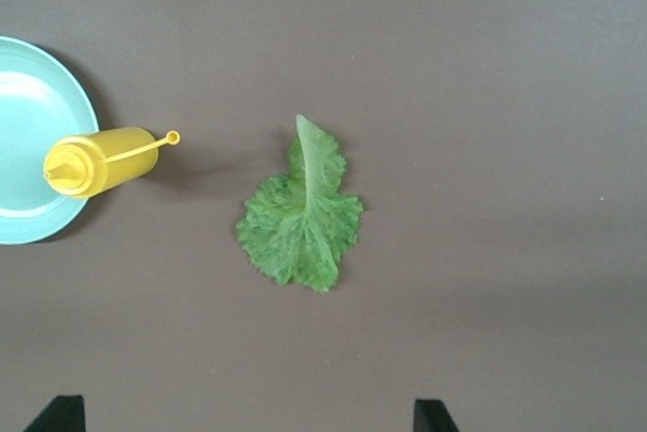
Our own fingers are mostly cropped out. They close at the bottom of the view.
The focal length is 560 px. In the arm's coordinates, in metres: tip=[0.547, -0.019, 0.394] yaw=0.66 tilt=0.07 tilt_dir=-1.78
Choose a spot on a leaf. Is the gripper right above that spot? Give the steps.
Leaf: pixel (298, 226)
Spot straight below the gripper: (298, 205)
Gap right in the picture: about 0.000 m
Gap up in the picture: about -0.021 m
Picture right, in the arm's axes = (cos(yaw), sin(yaw)) = (cos(0.66), sin(0.66)) = (0.790, 0.613)
Picture up, in the arm's axes = (-sin(yaw), cos(yaw)) = (-0.613, 0.790)
Move = gap right * picture right + gap up * picture up = 0.000 * (0.790, 0.613) + (-0.021) * (-0.613, 0.790) = (0.013, -0.017) m
Goal = tip + move = (0.547, -0.019) + (0.013, -0.017) = (0.560, -0.036) m
Distance to move = sqrt(0.013^2 + (-0.017)^2) = 0.021 m
Lined up (within 0.02 m)? 0.021 >= 0.02, so no
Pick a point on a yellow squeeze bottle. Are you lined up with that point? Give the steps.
Yellow squeeze bottle: pixel (83, 165)
Spot straight below the gripper: (298, 205)
Gap right in the picture: about -0.149 m
Gap up in the picture: about 0.052 m
Picture right, in the arm's axes = (cos(yaw), sin(yaw)) = (cos(0.66), sin(0.66)) = (0.790, 0.613)
Picture up, in the arm's axes = (-sin(yaw), cos(yaw)) = (-0.613, 0.790)
Move = gap right * picture right + gap up * picture up = -0.149 * (0.790, 0.613) + 0.052 * (-0.613, 0.790) = (-0.150, -0.050) m
Goal = tip + move = (0.547, -0.019) + (-0.150, -0.050) = (0.397, -0.069) m
Distance to move = sqrt((-0.150)^2 + (-0.050)^2) = 0.158 m
Lined up (within 0.02 m)? 0.158 >= 0.02, so no
